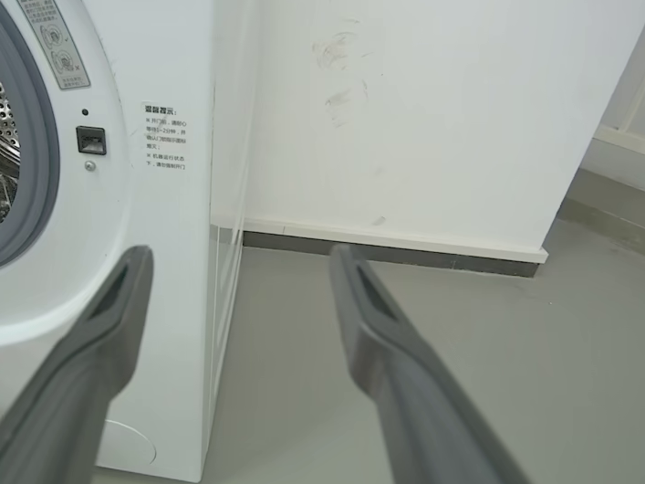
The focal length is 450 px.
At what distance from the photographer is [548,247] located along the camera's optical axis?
4.223ft

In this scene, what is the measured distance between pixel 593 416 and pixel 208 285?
28.73 inches

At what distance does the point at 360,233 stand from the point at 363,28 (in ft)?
1.420

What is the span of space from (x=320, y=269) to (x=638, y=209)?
0.966 metres

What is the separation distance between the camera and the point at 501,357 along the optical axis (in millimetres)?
912

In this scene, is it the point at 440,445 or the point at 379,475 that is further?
the point at 379,475

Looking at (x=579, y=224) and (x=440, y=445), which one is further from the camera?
(x=579, y=224)

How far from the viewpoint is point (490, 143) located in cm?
96.2

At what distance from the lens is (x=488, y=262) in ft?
3.671

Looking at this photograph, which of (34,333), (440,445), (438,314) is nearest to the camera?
(440,445)

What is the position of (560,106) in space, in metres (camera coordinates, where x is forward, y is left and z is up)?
(0.928, -0.438, 0.256)

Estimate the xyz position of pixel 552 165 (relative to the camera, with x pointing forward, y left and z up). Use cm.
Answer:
(99.5, -45.2, 15.5)

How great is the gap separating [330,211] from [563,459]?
0.600 meters

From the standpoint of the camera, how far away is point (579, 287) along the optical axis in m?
1.151

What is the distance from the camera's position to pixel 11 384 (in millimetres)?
459

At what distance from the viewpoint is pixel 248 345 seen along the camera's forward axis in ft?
2.710

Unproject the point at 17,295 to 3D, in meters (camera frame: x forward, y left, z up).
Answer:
(0.414, 0.312, -0.056)

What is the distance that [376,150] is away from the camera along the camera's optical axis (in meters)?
0.963

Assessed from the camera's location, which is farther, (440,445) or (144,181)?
(144,181)

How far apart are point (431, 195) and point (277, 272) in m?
0.370

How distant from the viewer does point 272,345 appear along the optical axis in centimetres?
83.7

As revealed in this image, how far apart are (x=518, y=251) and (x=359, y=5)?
63.7 centimetres

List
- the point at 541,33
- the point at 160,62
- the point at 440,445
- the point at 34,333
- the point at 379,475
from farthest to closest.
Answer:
the point at 541,33, the point at 379,475, the point at 34,333, the point at 160,62, the point at 440,445
